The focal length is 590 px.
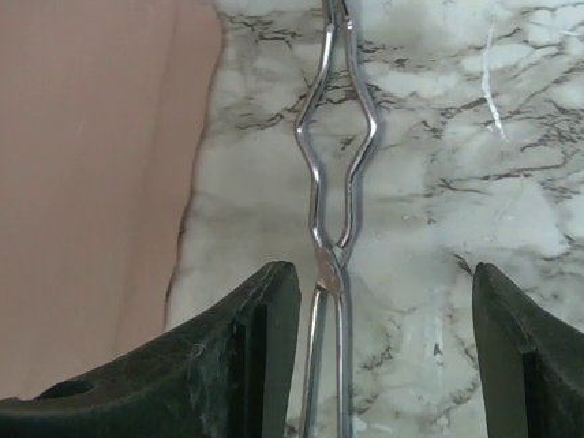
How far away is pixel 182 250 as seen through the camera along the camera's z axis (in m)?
0.266

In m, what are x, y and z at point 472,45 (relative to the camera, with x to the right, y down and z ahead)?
(0.064, -0.061, 0.200)

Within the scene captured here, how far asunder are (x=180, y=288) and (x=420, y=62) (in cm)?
14.0

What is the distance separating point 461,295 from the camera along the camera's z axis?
210 mm

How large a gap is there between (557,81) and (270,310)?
132 mm

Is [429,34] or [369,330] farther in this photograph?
[369,330]

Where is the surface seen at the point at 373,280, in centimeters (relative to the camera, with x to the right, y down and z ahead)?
(3.2, 2.4, 22.6)

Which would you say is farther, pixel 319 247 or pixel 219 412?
pixel 319 247

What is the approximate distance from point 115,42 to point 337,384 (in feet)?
0.478

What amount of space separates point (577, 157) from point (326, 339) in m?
0.118

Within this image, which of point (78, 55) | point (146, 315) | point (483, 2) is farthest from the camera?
point (146, 315)

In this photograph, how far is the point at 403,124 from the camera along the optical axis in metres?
0.214

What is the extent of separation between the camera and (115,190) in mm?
206

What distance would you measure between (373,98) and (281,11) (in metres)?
0.052

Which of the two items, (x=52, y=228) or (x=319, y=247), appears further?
(x=319, y=247)

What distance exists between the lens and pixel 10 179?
16.5 centimetres

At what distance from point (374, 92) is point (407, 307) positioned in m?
0.082

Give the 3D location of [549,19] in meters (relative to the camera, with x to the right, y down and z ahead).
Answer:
(0.087, -0.068, 0.187)

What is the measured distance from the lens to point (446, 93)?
20.6 centimetres

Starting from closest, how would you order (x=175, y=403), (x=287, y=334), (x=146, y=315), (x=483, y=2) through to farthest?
(x=175, y=403)
(x=287, y=334)
(x=483, y=2)
(x=146, y=315)

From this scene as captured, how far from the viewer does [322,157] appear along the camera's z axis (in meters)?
0.231

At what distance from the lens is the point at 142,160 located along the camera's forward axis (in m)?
0.214

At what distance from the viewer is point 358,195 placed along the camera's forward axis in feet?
0.741
